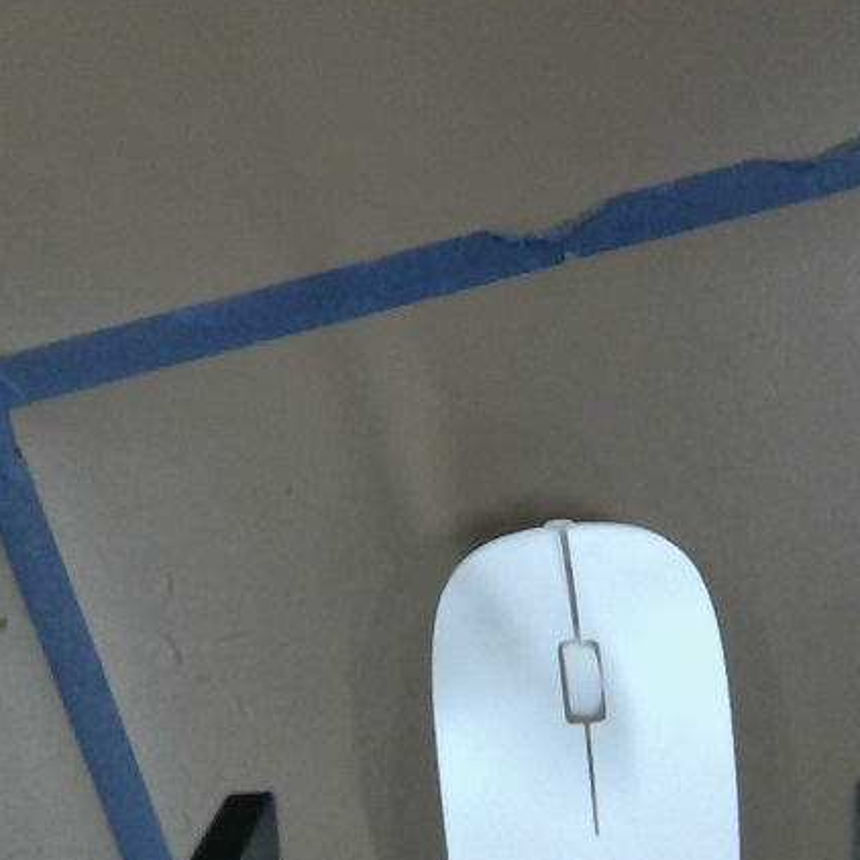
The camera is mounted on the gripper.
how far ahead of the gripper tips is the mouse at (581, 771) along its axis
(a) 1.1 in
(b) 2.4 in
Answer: a
